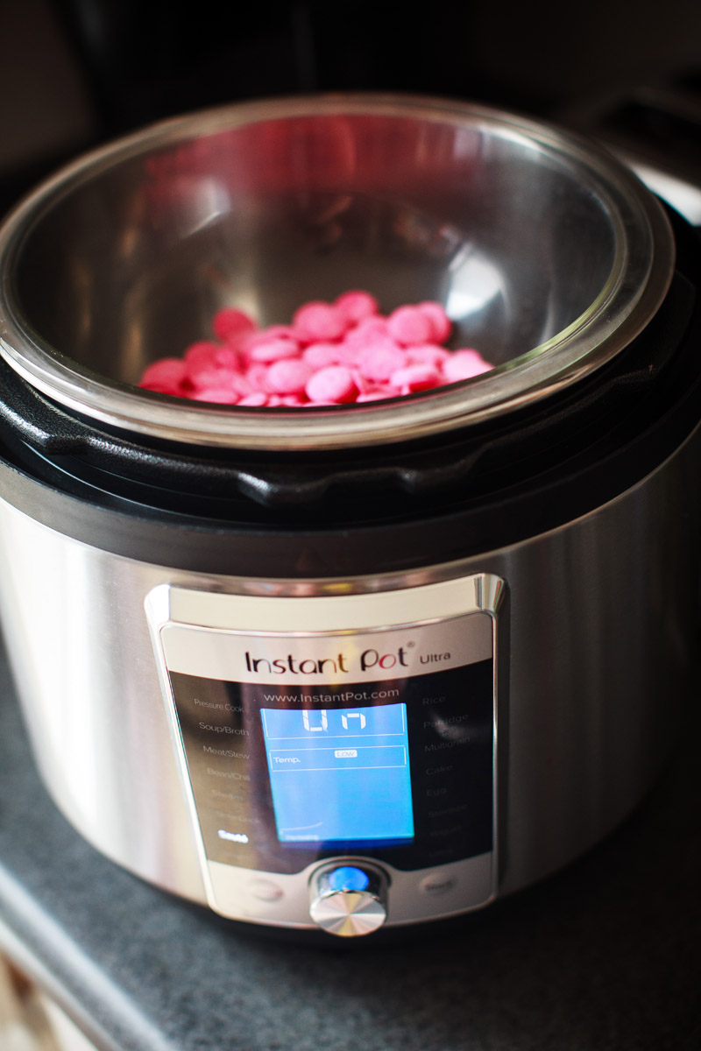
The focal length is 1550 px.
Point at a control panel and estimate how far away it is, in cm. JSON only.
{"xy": [336, 747], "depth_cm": 49.4}
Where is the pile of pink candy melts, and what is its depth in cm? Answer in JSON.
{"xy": [319, 357], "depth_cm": 63.2}
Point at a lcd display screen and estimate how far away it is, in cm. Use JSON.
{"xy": [340, 773], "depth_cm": 50.1}
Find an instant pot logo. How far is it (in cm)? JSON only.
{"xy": [328, 662], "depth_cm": 47.5}
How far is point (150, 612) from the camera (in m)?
0.481
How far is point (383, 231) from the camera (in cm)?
67.6
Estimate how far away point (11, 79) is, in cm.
77.2
